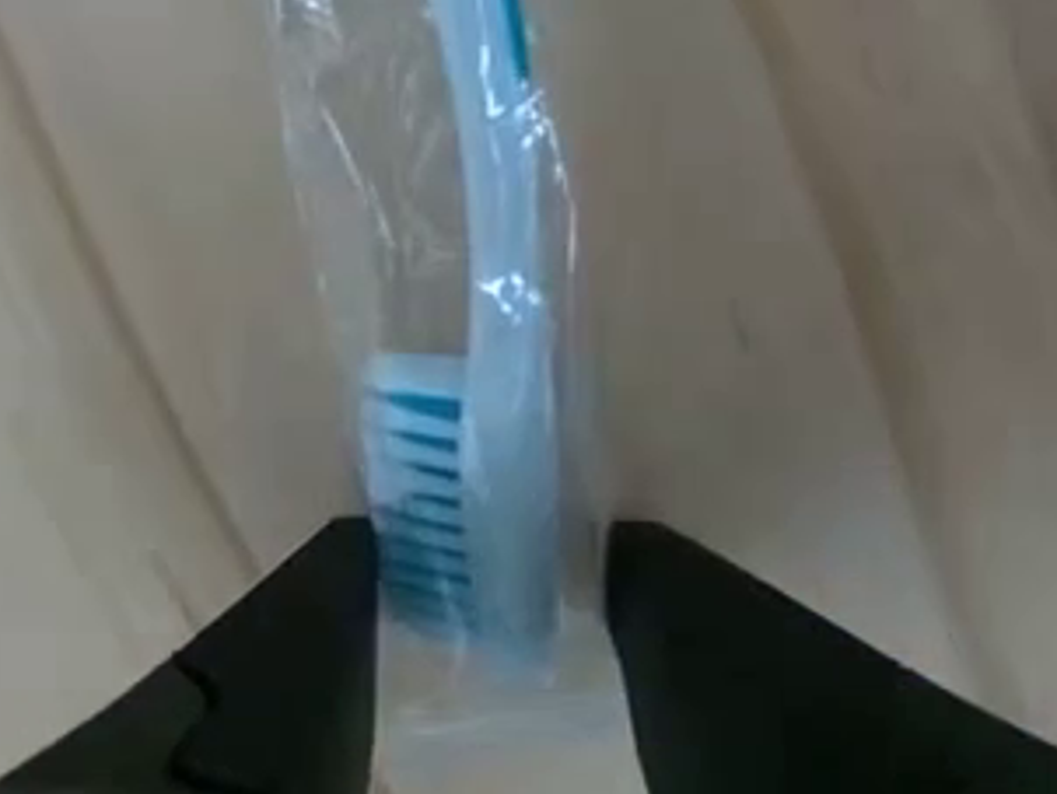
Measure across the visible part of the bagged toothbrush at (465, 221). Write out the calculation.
Actual span ≈ 2.2 cm
Edge pixels: (311, 249), (570, 203)
Span in pixels = √((570 − 311)² + (249 − 203)²) = 263 px
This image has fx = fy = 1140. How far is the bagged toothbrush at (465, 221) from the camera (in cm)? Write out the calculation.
Depth = focal length × actual span ÷ span in pixels = 1140 × 2.2 ÷ 263 = 9.5 cm
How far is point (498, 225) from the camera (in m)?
0.09
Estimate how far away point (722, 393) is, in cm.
9.8
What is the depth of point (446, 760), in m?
0.12
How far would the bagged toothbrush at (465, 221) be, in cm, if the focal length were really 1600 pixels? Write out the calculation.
Depth = focal length × actual span ÷ span in pixels = 1600 × 2.2 ÷ 263 = 13.4 cm
